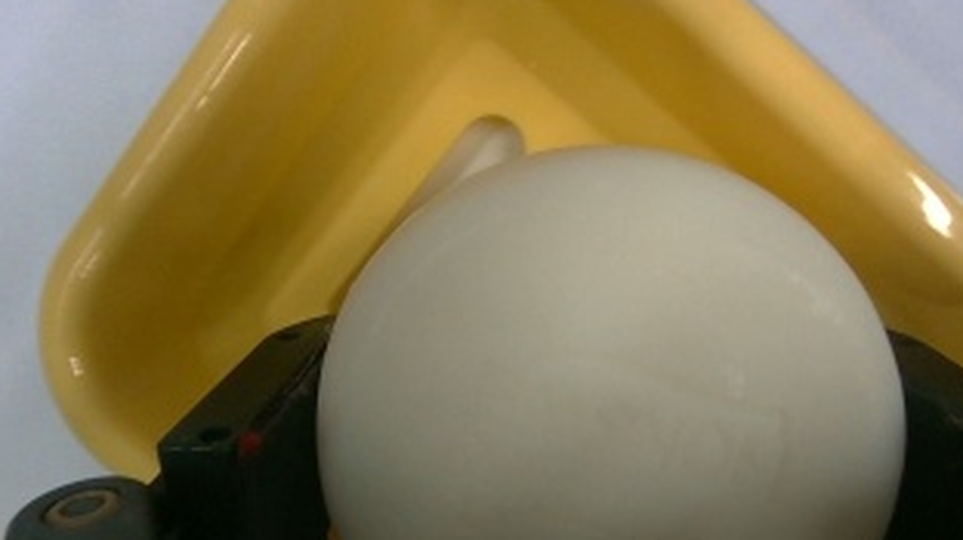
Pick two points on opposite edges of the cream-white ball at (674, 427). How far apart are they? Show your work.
Actual span ~ 6.5 cm
Endpoints: (319, 427), (902, 427)
Span in the image = 902 - 319 = 583 px
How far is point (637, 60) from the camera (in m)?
0.090
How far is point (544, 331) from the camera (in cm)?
6.6
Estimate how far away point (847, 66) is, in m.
0.105
